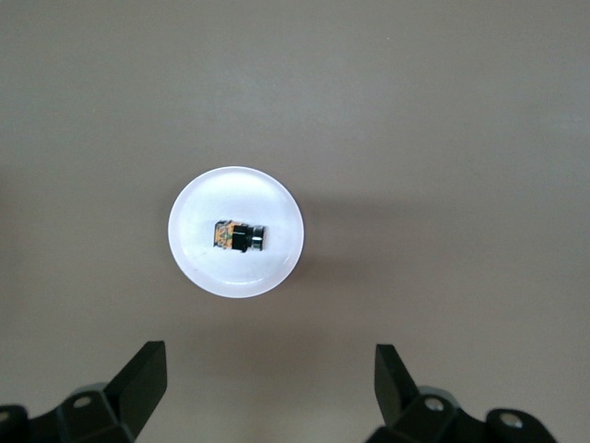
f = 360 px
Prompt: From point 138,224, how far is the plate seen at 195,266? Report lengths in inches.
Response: roughly 3.9 in

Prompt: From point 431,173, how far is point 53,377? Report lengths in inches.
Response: roughly 25.2 in

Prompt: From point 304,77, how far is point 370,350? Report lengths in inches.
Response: roughly 16.0 in

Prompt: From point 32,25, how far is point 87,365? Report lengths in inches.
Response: roughly 18.7 in

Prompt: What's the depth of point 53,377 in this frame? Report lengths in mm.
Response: roughly 543 mm

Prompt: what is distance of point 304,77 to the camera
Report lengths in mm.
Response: roughly 465 mm

